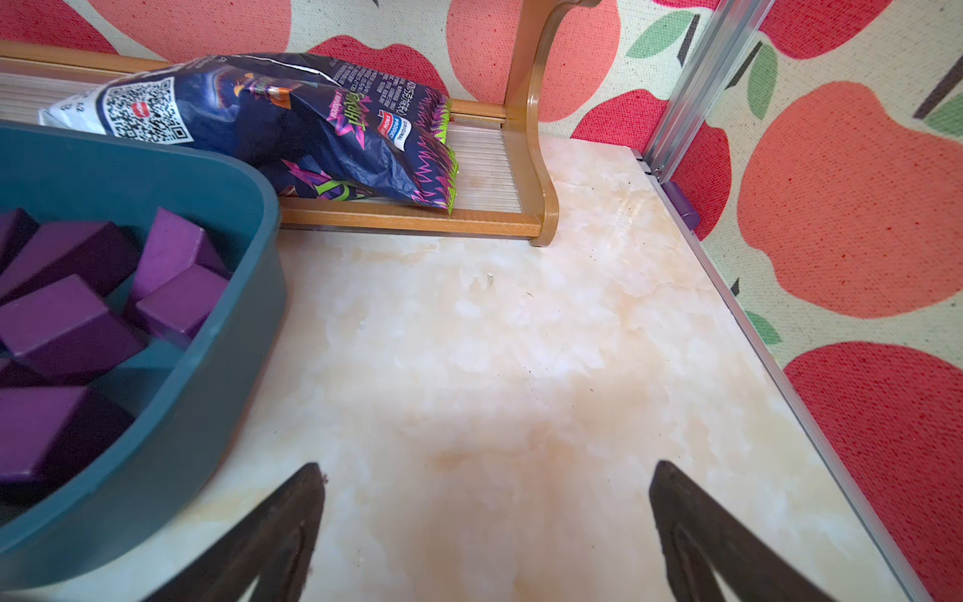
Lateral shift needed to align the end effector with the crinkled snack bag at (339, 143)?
left 8.4 centimetres
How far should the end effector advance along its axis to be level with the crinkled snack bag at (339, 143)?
14.3 centimetres
